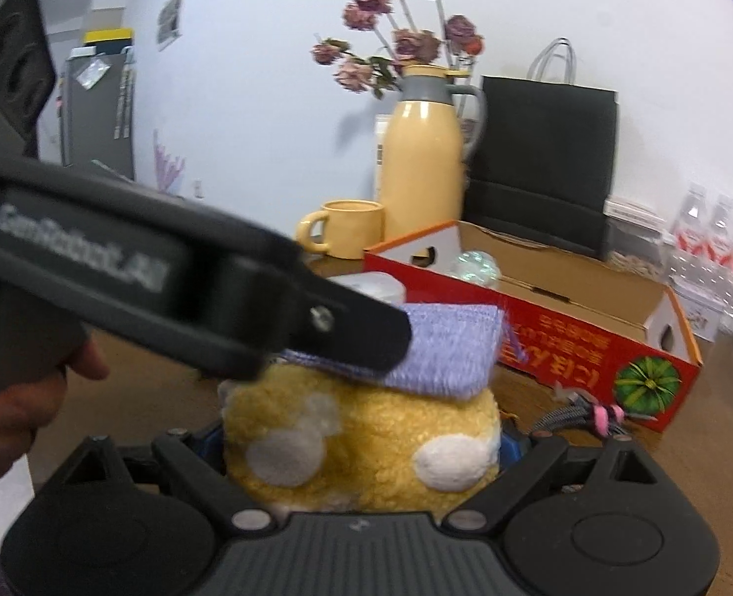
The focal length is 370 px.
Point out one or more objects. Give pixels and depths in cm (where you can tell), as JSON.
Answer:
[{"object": "yellow plush toy", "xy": [359, 443], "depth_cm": 8.8}, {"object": "purple woven pouch", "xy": [438, 349]}]

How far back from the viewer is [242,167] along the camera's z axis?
1.290m

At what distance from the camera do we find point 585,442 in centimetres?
22.0

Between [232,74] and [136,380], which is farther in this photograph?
[232,74]

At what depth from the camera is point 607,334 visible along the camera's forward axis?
0.239 meters

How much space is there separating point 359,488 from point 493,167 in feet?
2.063

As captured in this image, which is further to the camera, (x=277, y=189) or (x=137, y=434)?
(x=277, y=189)

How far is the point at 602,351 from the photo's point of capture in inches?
9.61

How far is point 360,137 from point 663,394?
0.879 meters

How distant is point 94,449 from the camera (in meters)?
0.066

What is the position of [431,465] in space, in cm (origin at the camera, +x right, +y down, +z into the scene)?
(1.6, 4.1, 8.3)

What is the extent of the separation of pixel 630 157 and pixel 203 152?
1597mm

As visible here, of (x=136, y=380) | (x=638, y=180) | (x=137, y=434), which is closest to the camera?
(x=137, y=434)

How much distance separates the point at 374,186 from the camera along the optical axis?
3.006ft

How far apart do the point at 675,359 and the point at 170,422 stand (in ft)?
1.262

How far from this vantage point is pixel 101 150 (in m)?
2.001

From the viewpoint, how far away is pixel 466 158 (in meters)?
0.524

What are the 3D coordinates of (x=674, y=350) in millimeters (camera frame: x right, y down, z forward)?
(298, 44, 260)
